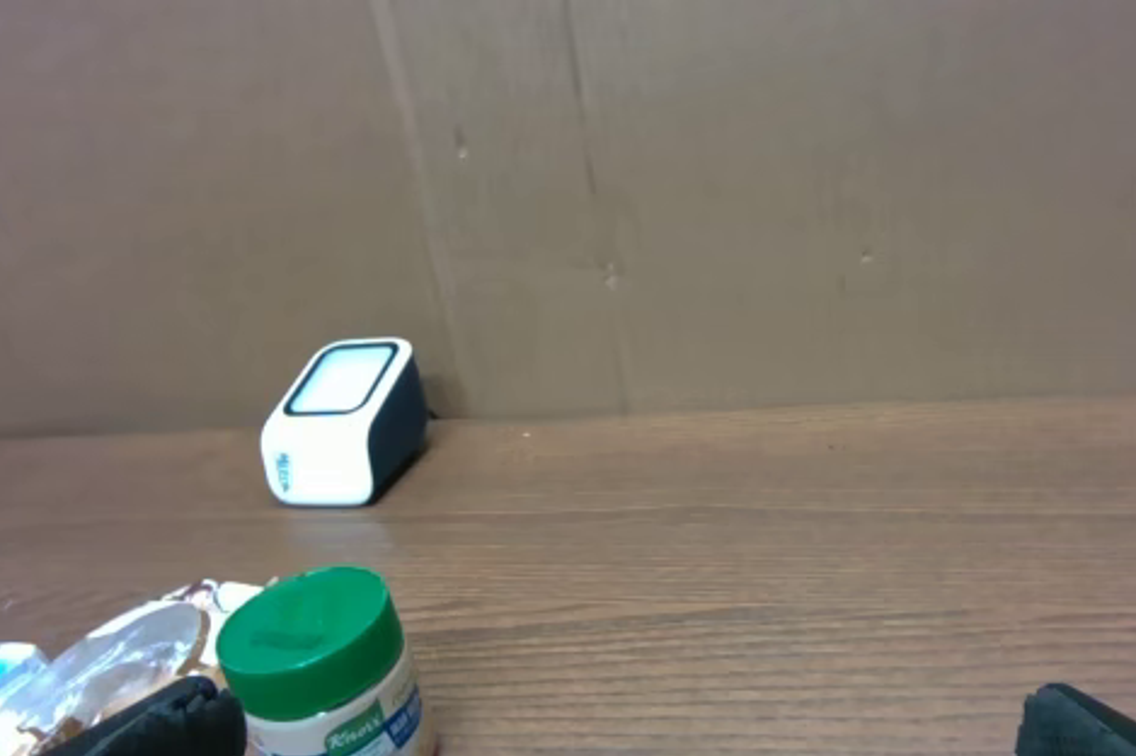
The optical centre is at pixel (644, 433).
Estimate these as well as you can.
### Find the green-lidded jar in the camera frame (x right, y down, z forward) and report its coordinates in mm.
(-125, 78, 291)

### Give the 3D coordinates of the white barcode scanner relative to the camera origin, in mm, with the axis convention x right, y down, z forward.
(-214, 5, 556)

